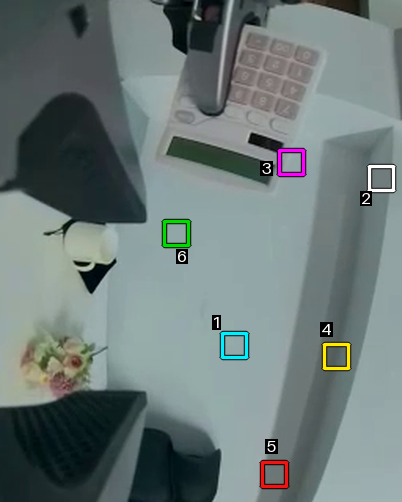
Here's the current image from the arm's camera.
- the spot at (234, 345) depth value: 68.7 centimeters
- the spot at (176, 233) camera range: 74.1 centimeters
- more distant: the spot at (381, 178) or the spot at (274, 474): the spot at (274, 474)
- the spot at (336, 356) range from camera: 59.8 centimeters
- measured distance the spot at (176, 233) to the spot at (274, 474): 95.9 centimeters
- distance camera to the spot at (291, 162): 69.3 centimeters
